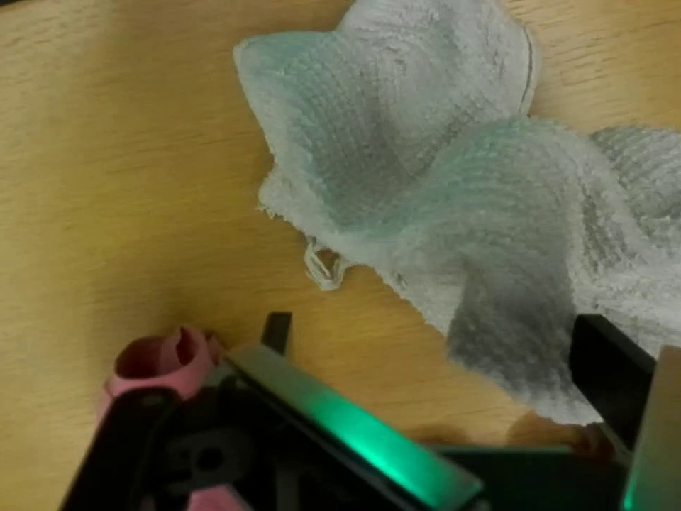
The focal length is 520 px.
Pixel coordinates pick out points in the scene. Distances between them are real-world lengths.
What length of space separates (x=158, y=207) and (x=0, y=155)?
8.2cm

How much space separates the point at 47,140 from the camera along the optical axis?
255 mm

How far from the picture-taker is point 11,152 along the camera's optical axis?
10.11 inches

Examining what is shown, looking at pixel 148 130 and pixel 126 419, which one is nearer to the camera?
pixel 126 419

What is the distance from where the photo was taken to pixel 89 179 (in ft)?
0.847

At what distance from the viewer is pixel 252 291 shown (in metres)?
0.267

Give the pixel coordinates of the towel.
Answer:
[447,185]

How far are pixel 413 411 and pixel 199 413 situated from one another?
19.2 cm

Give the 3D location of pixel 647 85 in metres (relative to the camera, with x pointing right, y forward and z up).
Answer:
(0.139, 0.238, 0.077)

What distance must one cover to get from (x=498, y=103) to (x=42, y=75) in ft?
0.692

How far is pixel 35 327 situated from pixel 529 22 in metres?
0.290

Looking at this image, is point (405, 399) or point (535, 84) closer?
point (535, 84)

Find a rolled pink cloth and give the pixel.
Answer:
[162,369]

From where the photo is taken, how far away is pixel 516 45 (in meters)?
0.218

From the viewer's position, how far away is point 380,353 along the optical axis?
0.271 meters

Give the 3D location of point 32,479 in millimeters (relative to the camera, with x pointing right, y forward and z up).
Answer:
(-178, 299, -130)

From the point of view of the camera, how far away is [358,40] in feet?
0.703

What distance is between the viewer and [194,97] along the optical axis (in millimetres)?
247

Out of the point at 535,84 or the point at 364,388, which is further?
the point at 364,388
